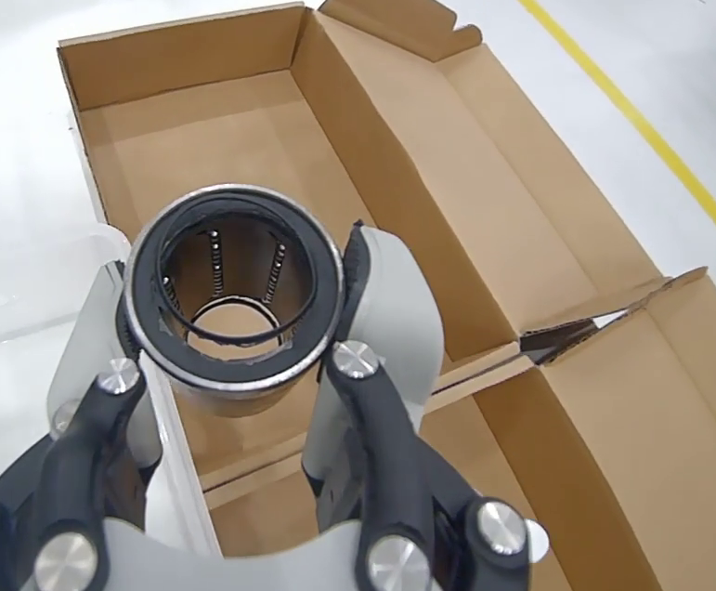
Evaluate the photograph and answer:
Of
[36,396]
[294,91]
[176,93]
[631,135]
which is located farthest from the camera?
[631,135]

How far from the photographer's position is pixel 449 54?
51.8cm

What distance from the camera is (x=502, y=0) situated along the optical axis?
1791 mm

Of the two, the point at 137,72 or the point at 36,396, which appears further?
the point at 137,72

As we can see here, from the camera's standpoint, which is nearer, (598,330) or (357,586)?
(357,586)

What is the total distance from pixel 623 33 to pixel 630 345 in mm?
2169

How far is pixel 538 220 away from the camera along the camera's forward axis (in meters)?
0.45

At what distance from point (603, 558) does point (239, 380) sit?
0.980ft

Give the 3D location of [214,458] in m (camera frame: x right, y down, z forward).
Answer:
(-0.091, 0.103, 0.272)

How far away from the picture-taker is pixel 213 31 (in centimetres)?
33.2

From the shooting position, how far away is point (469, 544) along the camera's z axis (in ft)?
0.25

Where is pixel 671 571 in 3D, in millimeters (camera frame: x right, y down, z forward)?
(175, 155, 286)

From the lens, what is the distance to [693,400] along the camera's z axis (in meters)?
0.42

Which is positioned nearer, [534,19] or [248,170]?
[248,170]

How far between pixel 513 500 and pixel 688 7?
303.6 cm

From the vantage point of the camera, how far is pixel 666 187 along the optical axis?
1.61 m

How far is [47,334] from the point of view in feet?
0.86

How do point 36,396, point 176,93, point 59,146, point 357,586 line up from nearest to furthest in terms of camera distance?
point 357,586, point 36,396, point 59,146, point 176,93

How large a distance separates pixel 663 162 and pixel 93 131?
1.86 metres

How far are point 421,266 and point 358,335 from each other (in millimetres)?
252

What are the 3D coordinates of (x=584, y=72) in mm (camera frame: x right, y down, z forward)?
(820, -815, 1747)

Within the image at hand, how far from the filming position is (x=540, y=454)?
317 mm

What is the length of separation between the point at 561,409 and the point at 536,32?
6.225 feet
